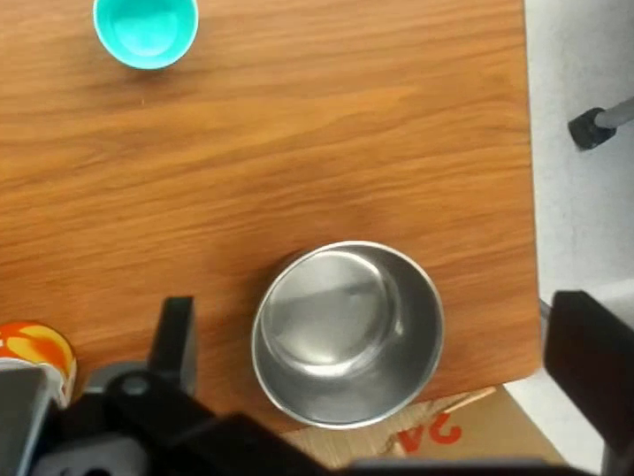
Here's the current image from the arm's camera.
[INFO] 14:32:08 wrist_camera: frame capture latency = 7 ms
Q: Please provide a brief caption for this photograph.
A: Robot gripper above a wooden tabletop with containers
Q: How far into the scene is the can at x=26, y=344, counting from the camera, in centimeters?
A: From the viewpoint of this photo, the can at x=26, y=344 is 35.4 cm away.
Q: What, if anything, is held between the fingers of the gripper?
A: The gripper does not appear to be holding anything.
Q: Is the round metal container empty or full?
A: The round metal container is empty.
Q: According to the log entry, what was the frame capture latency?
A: The frame capture latency was 7 ms.
